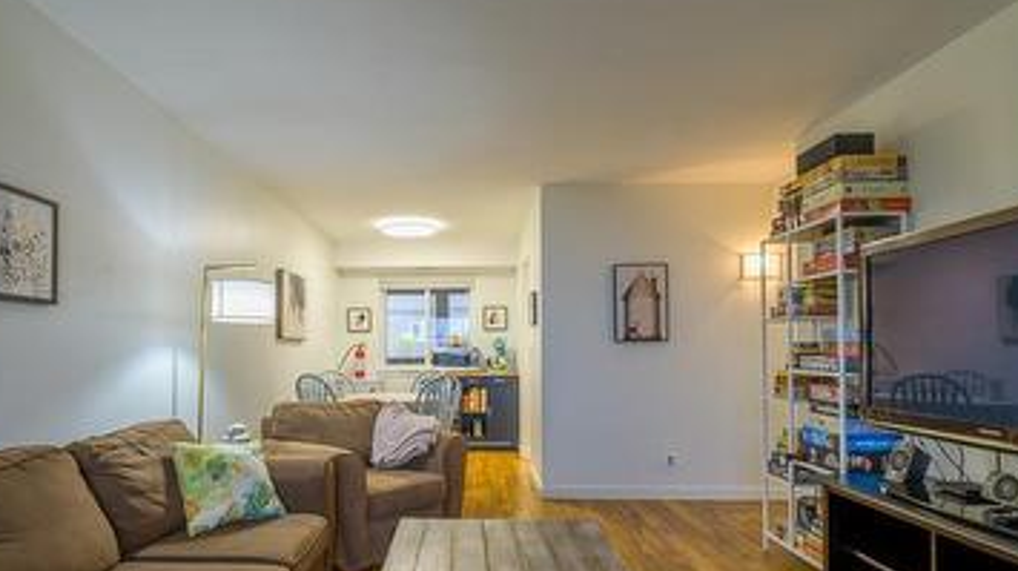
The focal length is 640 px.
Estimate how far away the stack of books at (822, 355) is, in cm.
310.7
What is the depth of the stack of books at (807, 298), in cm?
323.2
